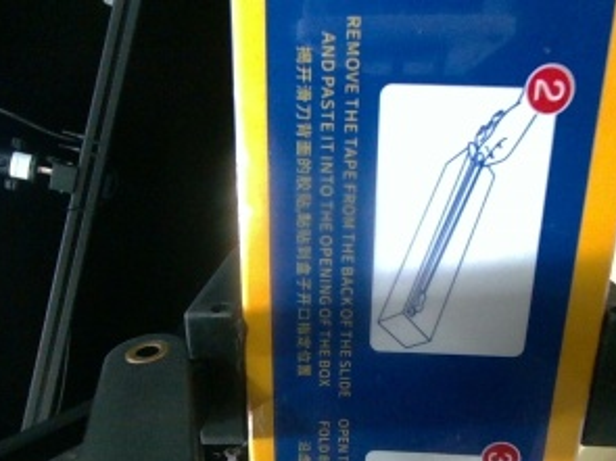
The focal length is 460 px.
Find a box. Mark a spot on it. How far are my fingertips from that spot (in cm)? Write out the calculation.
Where the fingertips would meet: pixel (388, 276), depth ≈ 11.2 cm
Box: pixel (437, 113), depth ≈ 6.6 cm
Forward = object depth - fingertip depth = 6.6 - 11.2 = -4.6 cm
Right of the fingertips ≈ 0.4 cm
Down from the fingertips ≈ -2.6 cm
Straight-line distance = √(forward² + right² + down²) = √((-4.6)² + 0.4² + (-2.6)²) = 5.3 cm
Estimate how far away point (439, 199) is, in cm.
6.9
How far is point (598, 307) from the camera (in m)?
0.072
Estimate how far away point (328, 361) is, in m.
0.076
